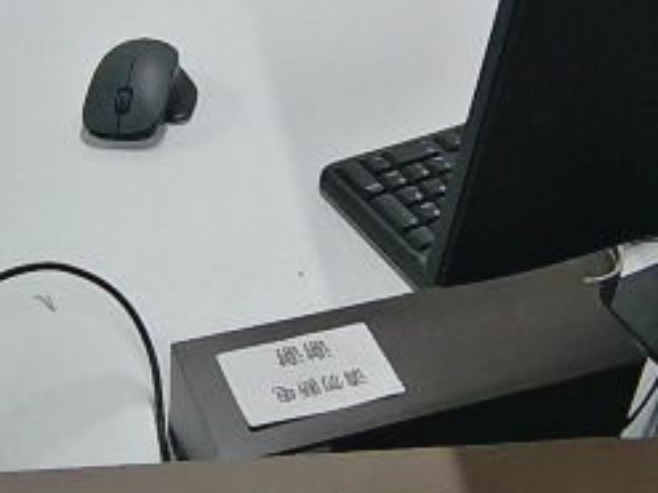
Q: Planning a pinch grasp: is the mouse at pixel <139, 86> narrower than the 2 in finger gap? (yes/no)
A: No.
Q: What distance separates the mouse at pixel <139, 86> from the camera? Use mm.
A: Approximately 848 mm.
